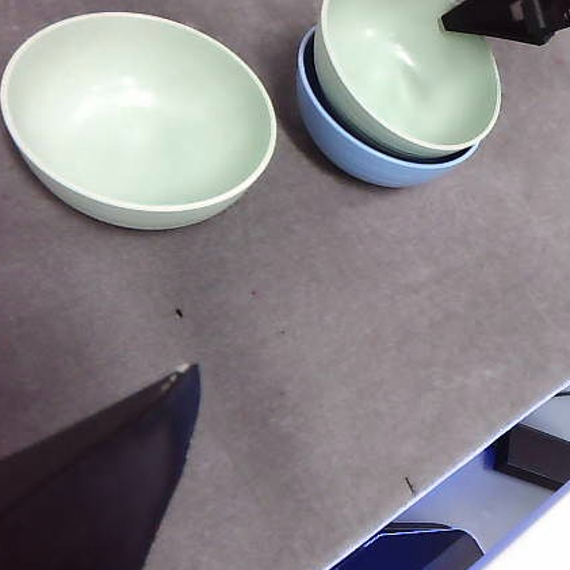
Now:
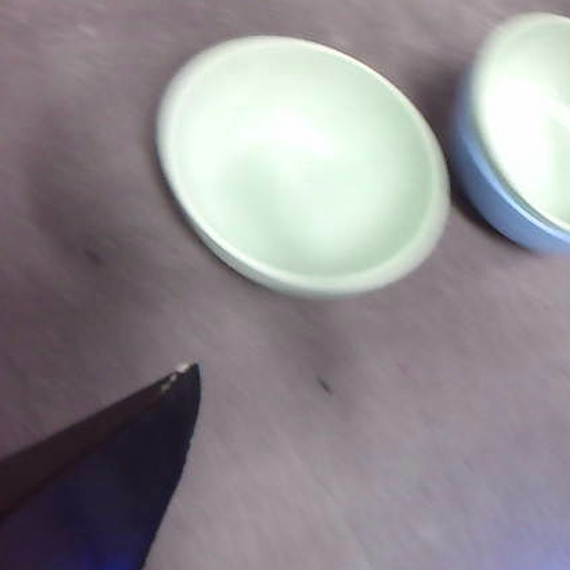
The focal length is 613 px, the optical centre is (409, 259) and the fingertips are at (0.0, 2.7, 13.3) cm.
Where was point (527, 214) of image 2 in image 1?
[374, 151]
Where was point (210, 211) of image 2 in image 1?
[60, 167]
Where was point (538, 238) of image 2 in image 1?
[386, 172]
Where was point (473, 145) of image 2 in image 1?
[316, 95]
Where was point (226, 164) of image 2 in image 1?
[72, 126]
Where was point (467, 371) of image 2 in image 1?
[321, 295]
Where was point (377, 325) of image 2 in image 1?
[229, 260]
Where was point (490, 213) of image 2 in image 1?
[339, 156]
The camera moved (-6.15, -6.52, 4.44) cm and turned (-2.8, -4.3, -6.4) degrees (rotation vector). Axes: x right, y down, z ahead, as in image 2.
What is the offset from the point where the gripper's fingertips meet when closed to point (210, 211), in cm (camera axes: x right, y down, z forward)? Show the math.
Same point in image 1: (60, 167)
Lens distortion: small
With the camera's turn undone = (60, 167) rotated by (2.8, 4.3, 6.4) degrees = (129, 105)
Disparity in y = 105 - 211 = -106 px
Pixels from centre = 105 - 259 = -154 px
Depth = (focal length * move down - pixels from centre * move ahead) / disparity = (613 * (-6.52) - (-154) * 4.44) / (-106) = (-3996.76 - (-683.76)) / (-106) = -3313 / (-106) = 31.3 cm
Right of the camera = (x - centre x) * depth / focal length = (210 - 409) * 31.3 / 613 = -10.2 cm
Down from the camera = (y - centre y) * depth / focal length = (211 - 259) * 31.3 / 613 = -2.5 cm
Offset = (right, down, depth) - fingertips = (-10.2, -2.5, 31.3) - (0.0, 2.7, 13.3) = (-10.2, -5.2, 18.0) cm
Between the fingers? no
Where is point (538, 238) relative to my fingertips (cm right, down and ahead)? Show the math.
Same point in image 1: (386, 172)
Lens distortion: small
With the camera's turn undone = (386, 172) rotated by (2.8, 4.3, 6.4) degrees = (444, 142)
Disparity in y = 142 - 238 = -96 px
Pixels from centre = 142 - 259 = -117 px
Depth = (focal length * move down - pixels from centre * move ahead) / disparity = (613 * (-6.52) - (-117) * 4.44) / (-96) = (-3996.76 - (-519.48)) / (-96) = -3477.28 / (-96) = 36.2 cm
Right of the camera = (x - centre x) * depth / focal length = (538 - 409) * 36.2 / 613 = 7.6 cm
Down from the camera = (y - centre y) * depth / focal length = (238 - 259) * 36.2 / 613 = -1.2 cm
Offset = (right, down, depth) - fingertips = (7.6, -1.2, 36.2) - (0.0, 2.7, 13.3) = (7.6, -3.9, 22.9) cm
Between the fingers? no
